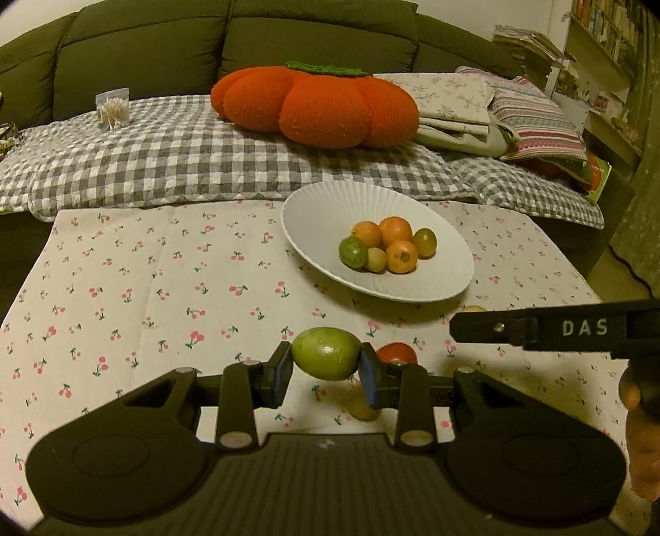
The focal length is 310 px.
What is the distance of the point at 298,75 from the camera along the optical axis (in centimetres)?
40.4

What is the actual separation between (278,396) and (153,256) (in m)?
0.265

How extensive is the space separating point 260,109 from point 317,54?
0.553 m

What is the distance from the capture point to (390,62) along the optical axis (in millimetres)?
768

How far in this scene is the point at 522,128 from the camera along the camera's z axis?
22.90 inches

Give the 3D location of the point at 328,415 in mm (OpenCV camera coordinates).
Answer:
(2, 100, 206)

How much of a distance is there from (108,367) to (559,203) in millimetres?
875

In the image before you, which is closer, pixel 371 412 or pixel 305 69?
pixel 371 412

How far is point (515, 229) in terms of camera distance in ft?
1.512

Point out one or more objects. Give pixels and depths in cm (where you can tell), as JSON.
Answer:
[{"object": "red tomato", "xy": [397, 353]}, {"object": "white ribbed plate", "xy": [330, 210], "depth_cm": 36.5}, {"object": "small yellowish fruit", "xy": [363, 408]}, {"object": "checked grey blanket", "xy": [186, 153], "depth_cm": 37.3}, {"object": "green fruit", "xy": [327, 353], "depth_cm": 13.8}, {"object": "orange pumpkin cushion", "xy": [318, 105], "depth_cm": 37.0}]

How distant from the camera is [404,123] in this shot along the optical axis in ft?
1.409

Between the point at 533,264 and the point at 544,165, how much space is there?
46.3 centimetres

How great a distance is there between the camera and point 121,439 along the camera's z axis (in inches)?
2.00

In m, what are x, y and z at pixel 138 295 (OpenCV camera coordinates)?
(-0.180, 0.018, 0.256)

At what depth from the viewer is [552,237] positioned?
625 millimetres

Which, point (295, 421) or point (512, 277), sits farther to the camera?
point (512, 277)

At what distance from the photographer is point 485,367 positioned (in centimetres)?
25.3
